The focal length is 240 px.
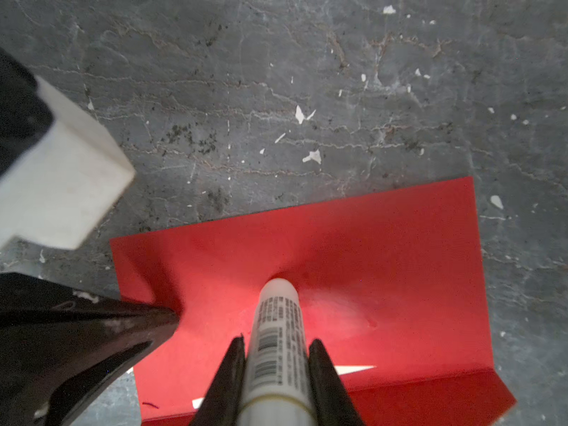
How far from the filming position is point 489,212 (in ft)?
0.474

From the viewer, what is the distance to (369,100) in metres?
0.143

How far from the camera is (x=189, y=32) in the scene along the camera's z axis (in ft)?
0.465

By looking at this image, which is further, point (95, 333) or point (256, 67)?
point (256, 67)

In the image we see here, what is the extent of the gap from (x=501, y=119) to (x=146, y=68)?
0.213 metres

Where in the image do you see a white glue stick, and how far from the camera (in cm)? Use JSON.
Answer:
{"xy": [279, 321], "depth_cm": 10.0}

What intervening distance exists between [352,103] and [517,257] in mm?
131

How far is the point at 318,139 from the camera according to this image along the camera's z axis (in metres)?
0.143

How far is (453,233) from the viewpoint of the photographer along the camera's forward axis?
144 mm

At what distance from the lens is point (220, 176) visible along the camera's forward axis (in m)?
0.144

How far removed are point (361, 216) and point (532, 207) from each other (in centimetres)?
10.1

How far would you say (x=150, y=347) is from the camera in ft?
0.427

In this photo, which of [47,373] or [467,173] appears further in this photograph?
[467,173]

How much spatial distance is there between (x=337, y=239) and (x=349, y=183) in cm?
3.2

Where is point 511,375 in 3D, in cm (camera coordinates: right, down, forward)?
(13.9, 9.2, 14.8)

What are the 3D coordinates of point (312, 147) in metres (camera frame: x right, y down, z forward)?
(0.017, -0.037, 0.144)

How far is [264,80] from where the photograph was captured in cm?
14.2

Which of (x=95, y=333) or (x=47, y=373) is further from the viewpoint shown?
(x=95, y=333)

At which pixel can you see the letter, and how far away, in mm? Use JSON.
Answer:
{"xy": [355, 368], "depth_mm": 147}
